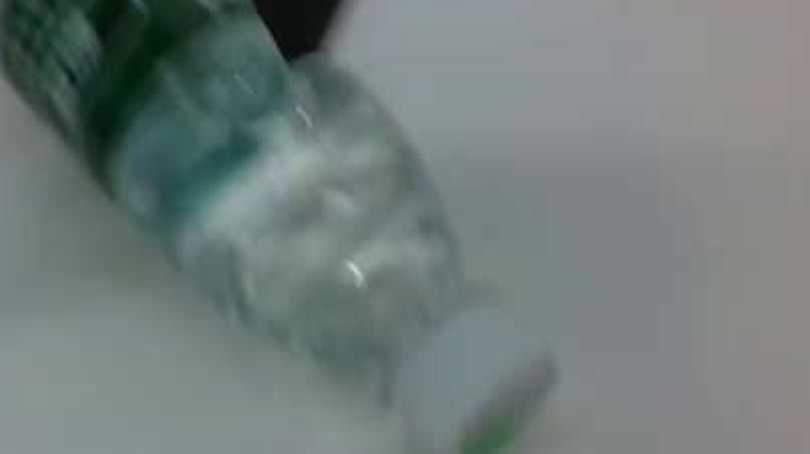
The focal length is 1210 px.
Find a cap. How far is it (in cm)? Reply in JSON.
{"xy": [471, 384], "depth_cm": 23.0}
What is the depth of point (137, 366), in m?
0.286
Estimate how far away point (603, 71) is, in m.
0.328
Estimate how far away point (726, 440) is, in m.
0.265
